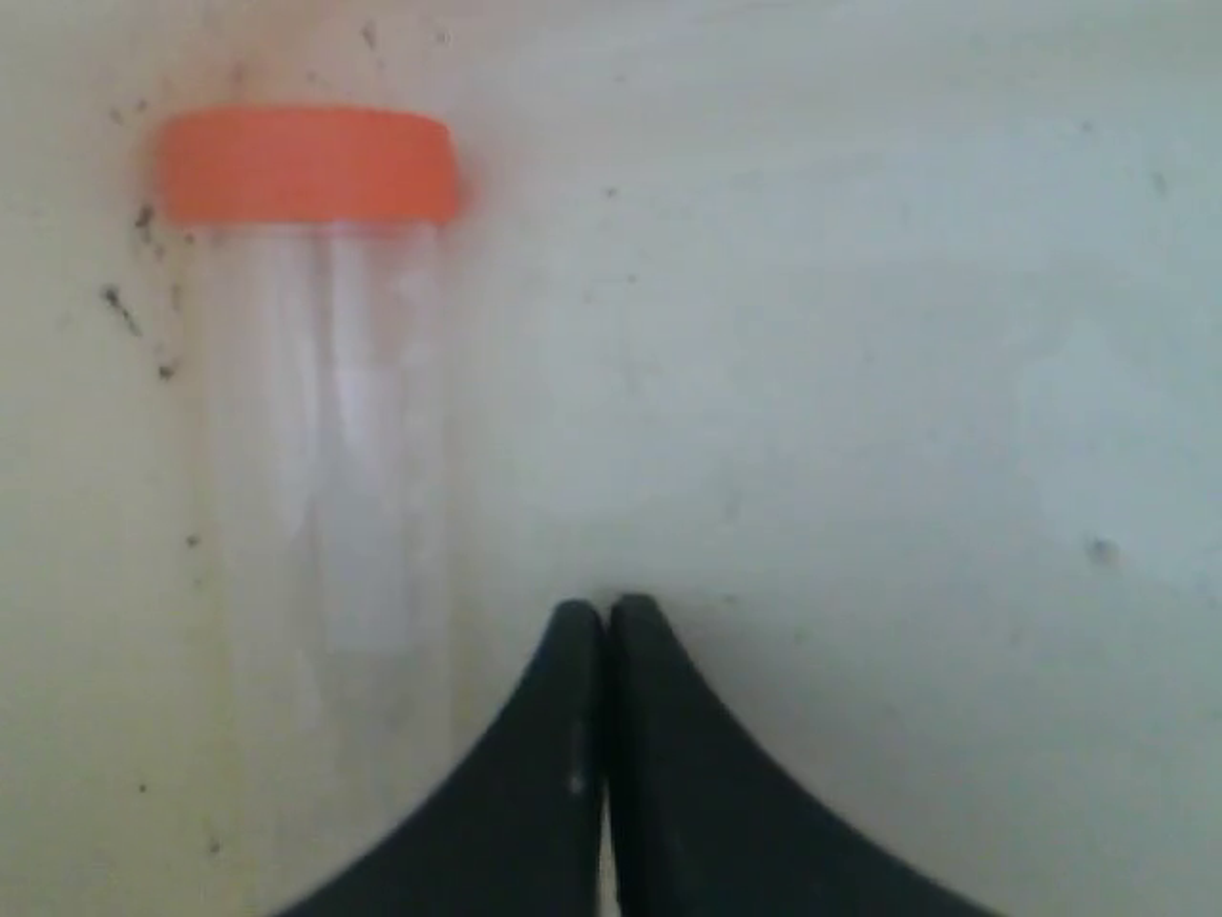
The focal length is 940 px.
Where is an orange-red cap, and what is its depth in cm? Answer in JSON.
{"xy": [239, 163], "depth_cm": 10.3}
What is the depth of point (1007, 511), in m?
0.103
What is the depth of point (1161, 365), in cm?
9.8
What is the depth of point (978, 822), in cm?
10.8
